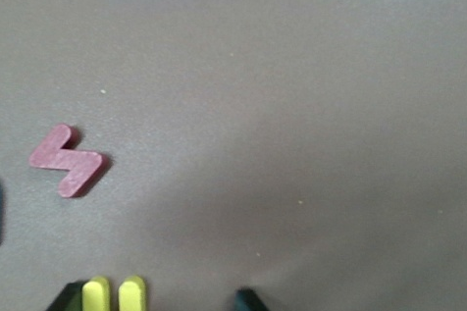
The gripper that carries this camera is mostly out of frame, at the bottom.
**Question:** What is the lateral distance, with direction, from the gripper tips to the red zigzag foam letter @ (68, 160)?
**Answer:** left by 3.7 centimeters

